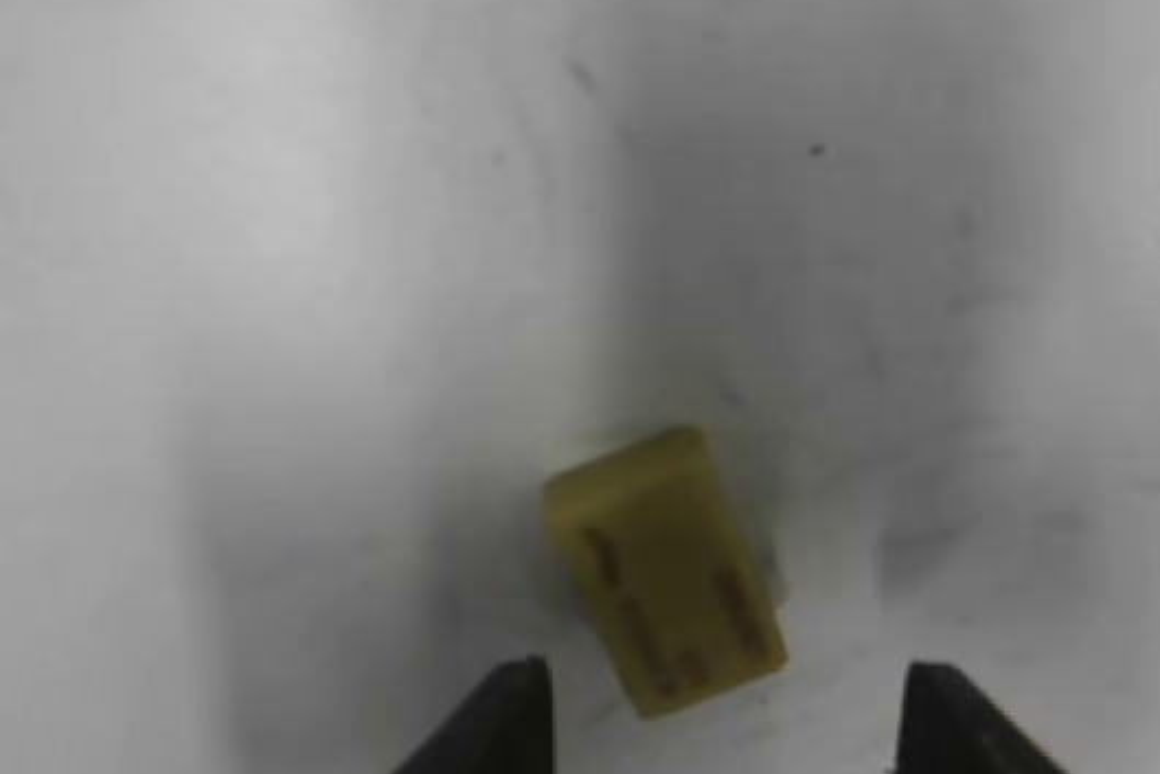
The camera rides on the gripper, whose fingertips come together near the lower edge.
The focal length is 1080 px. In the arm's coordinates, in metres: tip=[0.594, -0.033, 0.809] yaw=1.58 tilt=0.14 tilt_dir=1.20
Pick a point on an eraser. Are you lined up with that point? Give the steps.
Eraser: pixel (665, 568)
Going straight down, the gripper lands at: (699, 640)
Error right in the image ~ -0.005 m
Error up in the image ~ 0.011 m
Image right, in the arm's axes = (cos(yaw), sin(yaw)) = (cos(1.58), sin(1.58)) = (-0.009, 1.000)
Image up, in the arm's axes = (-sin(yaw), cos(yaw)) = (-1.000, -0.009)
Move = error right * image right + error up * image up = -0.005 * (-0.009, 1.000) + 0.011 * (-1.000, -0.009) = (-0.011, -0.005) m
New position = tip + move = (0.594, -0.033) + (-0.011, -0.005) = (0.583, -0.038) m
Length of the move = sqrt((-0.011)**2 + (-0.005)**2) = 0.012 m
Lined up (within 0.02 m)? 0.012 < 0.02, so yes
